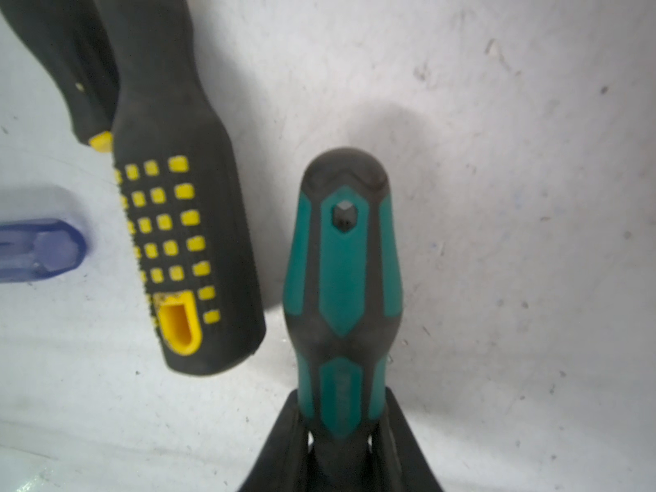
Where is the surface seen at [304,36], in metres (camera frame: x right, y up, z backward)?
(-0.006, 0.051, -0.072)

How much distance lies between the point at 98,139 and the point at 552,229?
0.126 metres

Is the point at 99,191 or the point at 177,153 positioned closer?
the point at 177,153

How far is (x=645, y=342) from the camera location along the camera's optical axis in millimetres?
74

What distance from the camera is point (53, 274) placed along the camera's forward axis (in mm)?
94

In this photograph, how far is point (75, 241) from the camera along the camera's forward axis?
0.099m

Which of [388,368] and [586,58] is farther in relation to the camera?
[388,368]

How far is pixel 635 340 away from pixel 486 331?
41 millimetres

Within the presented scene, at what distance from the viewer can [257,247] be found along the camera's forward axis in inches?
3.53

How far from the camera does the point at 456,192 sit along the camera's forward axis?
0.074 meters

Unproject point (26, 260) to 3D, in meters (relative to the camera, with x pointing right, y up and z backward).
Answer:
(-0.094, -0.004, -0.091)

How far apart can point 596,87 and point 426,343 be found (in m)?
0.076

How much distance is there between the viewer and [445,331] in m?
0.085

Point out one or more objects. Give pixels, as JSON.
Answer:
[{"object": "green screwdriver", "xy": [343, 277]}]

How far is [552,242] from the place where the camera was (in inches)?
2.86

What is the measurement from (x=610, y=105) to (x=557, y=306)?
0.164 ft

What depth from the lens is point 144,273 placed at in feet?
0.235
